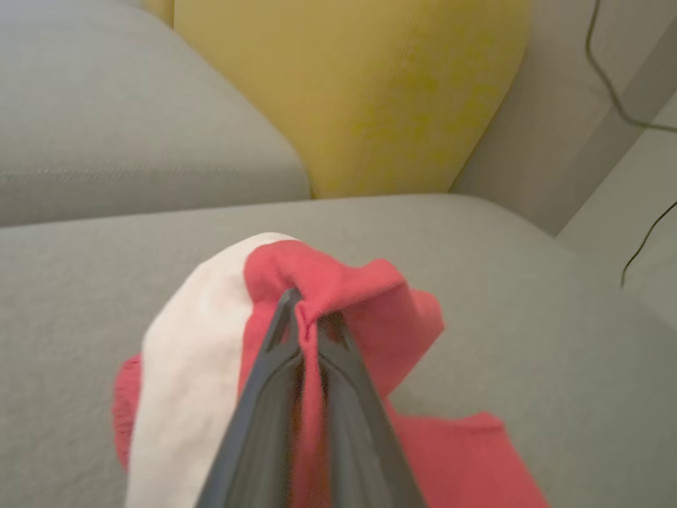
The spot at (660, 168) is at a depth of 28 in.
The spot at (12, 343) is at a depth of 6 in.
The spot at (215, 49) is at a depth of 35 in.
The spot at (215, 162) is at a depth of 18 in.
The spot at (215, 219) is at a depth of 13 in.
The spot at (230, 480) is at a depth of 2 in.
